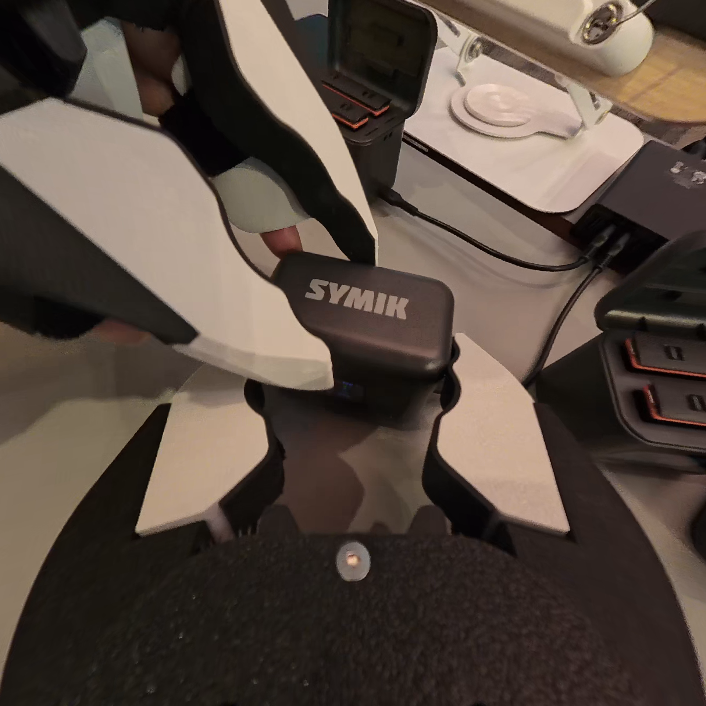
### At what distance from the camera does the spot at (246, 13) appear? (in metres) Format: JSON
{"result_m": 0.072}

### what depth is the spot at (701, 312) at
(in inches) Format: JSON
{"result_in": 4.9}

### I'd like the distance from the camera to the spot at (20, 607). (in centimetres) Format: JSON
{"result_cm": 11.8}

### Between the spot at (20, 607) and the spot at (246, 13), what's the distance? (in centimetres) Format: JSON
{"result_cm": 21.7}

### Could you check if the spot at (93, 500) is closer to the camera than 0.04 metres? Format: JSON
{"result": false}

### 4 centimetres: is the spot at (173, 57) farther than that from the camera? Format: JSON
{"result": true}

